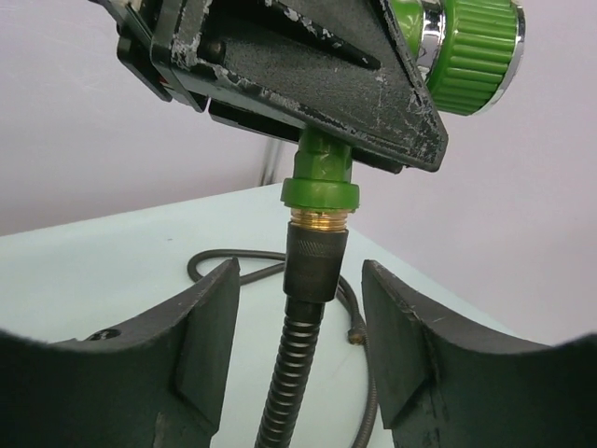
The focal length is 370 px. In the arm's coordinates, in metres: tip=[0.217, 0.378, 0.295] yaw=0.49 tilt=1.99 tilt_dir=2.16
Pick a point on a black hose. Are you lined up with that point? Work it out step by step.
Black hose: at (300, 373)
Spot straight below the gripper: (299, 267)
Error right in the image ≈ 0.006 m
Error up in the image ≈ -0.031 m
Image right, in the arm's axes = (cos(yaw), sin(yaw)) = (cos(0.49), sin(0.49)) = (0.882, 0.471)
Image up, in the arm's axes = (-sin(yaw), cos(yaw)) = (-0.471, 0.882)
Move = error right * image right + error up * image up = 0.006 * (0.882, 0.471) + (-0.031) * (-0.471, 0.882) = (0.020, -0.025) m
Goal = tip + move = (0.217, 0.378) + (0.020, -0.025) = (0.237, 0.353) m
Distance to move = sqrt(0.020^2 + (-0.025)^2) = 0.032 m
Lined up (within 0.02 m)? 0.032 >= 0.02, so no
